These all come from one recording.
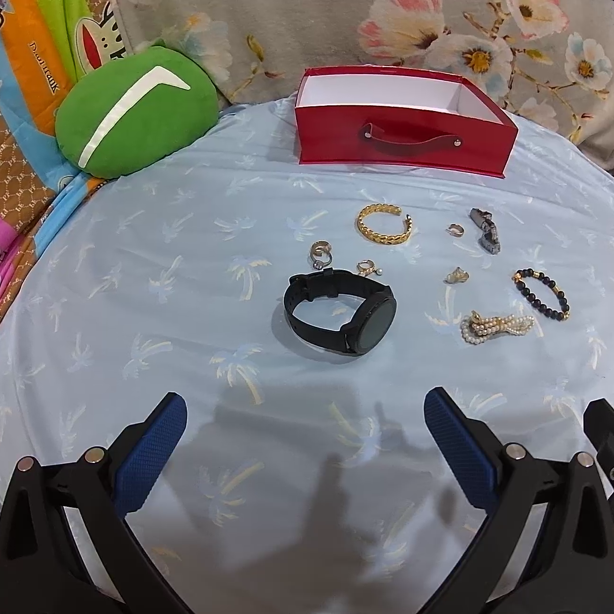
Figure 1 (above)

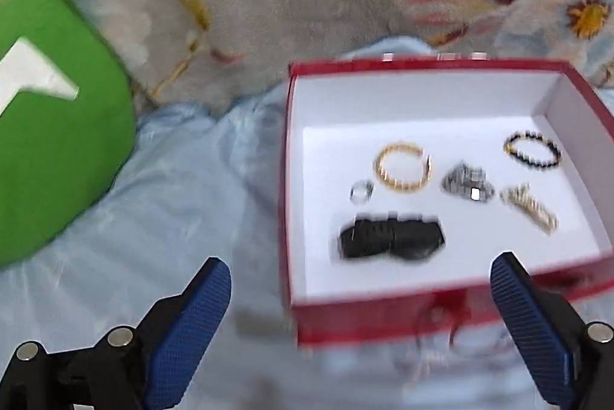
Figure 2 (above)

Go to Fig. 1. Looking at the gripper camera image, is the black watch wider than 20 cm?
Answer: no
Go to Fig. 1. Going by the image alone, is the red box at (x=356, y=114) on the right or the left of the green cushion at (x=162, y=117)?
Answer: right
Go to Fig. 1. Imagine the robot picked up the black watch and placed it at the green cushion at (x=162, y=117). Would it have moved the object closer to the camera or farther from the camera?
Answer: farther
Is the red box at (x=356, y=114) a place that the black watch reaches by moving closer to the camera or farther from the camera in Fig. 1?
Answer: farther
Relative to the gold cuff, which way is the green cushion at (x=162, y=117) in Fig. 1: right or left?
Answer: left
